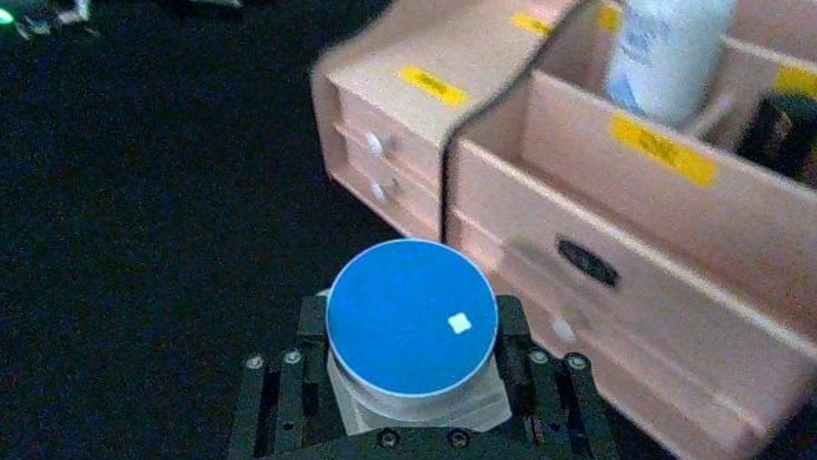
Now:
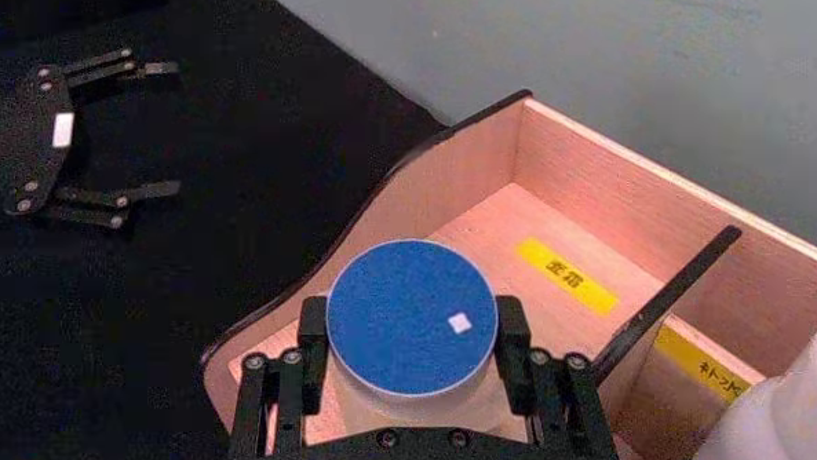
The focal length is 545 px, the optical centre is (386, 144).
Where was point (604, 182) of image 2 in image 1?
out of view
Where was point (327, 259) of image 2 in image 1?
[387, 10]
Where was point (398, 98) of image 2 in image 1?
out of view
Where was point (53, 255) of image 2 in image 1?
[148, 89]
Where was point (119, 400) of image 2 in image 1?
[225, 157]
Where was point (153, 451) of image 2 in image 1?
[258, 179]
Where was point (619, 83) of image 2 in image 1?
out of view
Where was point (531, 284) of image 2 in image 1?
[521, 33]
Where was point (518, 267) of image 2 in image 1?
[512, 27]
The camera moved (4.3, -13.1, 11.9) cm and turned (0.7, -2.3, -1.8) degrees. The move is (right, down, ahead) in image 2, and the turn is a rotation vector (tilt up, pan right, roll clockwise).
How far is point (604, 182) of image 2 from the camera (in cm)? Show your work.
In image 1: out of view, so can't triangulate
Estimated depth ≈ 24.6 cm
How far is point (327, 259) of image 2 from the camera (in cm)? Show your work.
In image 1: (387, 10)
Lens distortion: small
With the camera's turn undone = (387, 10) rotated by (-0.7, 2.3, 1.8) degrees = (413, 17)
Parallax in y = 17 − 259 = -242 px
Pixels from centre = 17 − 144 = -127 px
Depth = (focal length × move down − pixels from centre × move ahead) ÷ parallax = (545 × (-13.1) − (-127) × 11.9) ÷ (-242) = (-7139.5 − (-1511.3)) ÷ (-242) = -5628.2 ÷ (-242) = 23.3 cm
